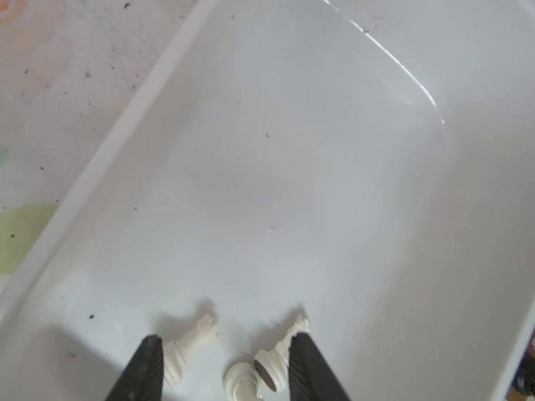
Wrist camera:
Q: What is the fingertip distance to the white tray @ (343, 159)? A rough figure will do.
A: 12 cm
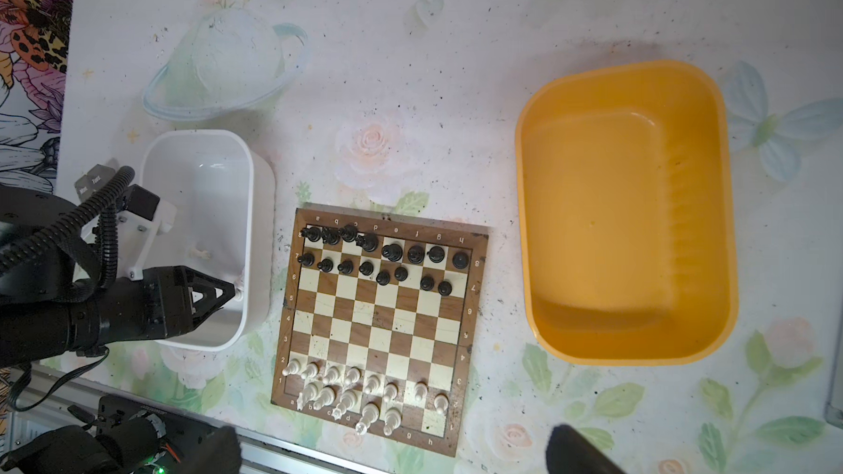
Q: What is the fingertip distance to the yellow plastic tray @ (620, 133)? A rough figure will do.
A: 38 cm
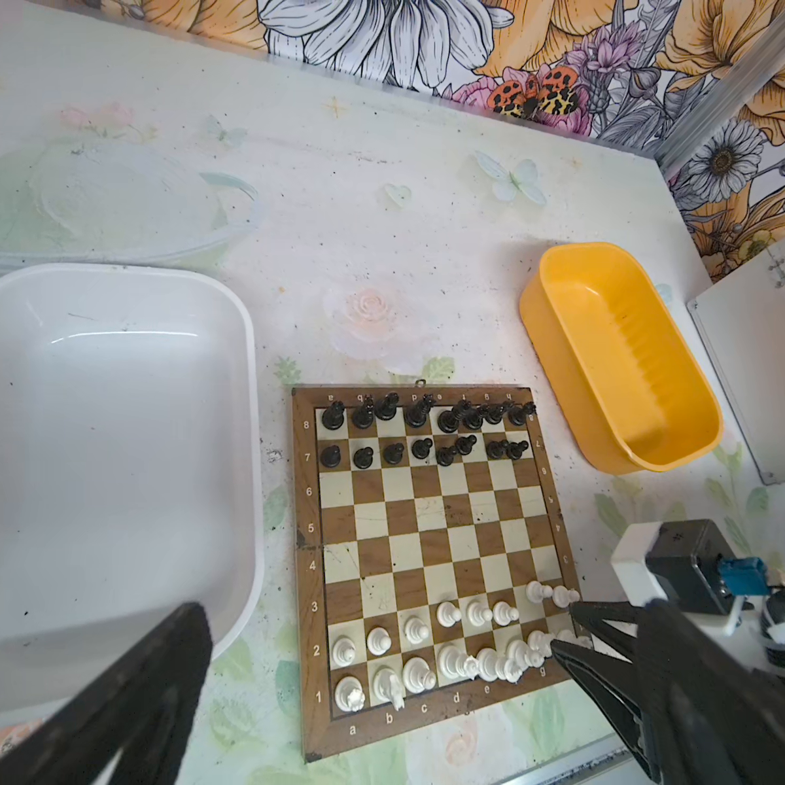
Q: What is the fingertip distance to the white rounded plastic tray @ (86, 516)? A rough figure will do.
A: 31 cm
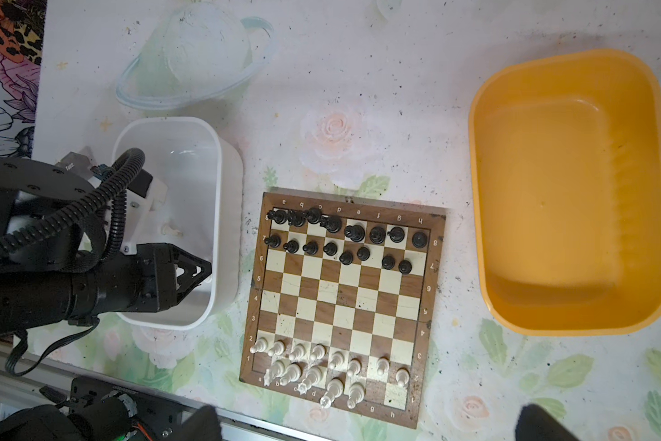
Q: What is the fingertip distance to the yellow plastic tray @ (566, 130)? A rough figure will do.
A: 38 cm
